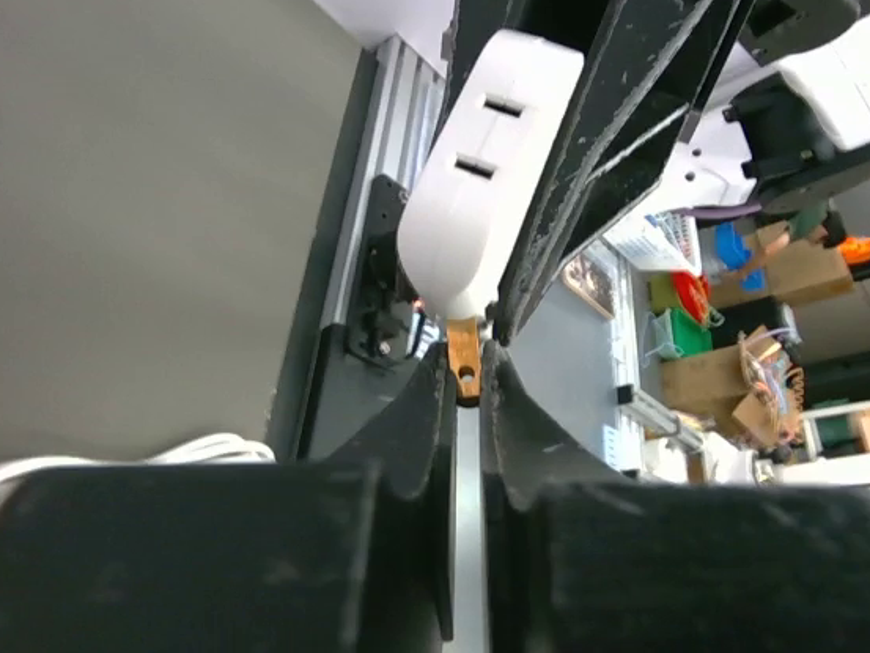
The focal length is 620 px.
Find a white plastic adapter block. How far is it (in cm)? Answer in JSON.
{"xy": [464, 213], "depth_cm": 10.1}
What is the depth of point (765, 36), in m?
0.236
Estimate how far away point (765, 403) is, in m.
2.963
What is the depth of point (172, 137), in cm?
45.9
